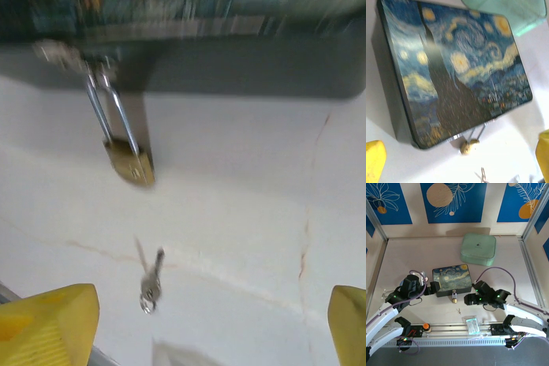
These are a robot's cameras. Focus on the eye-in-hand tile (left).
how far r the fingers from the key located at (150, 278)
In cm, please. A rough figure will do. About 12 cm from the key located at (150, 278).
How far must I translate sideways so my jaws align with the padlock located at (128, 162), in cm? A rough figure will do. Best guess: 5 cm to the left.
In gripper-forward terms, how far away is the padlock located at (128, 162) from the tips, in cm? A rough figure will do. Roughly 10 cm ahead of the tips.
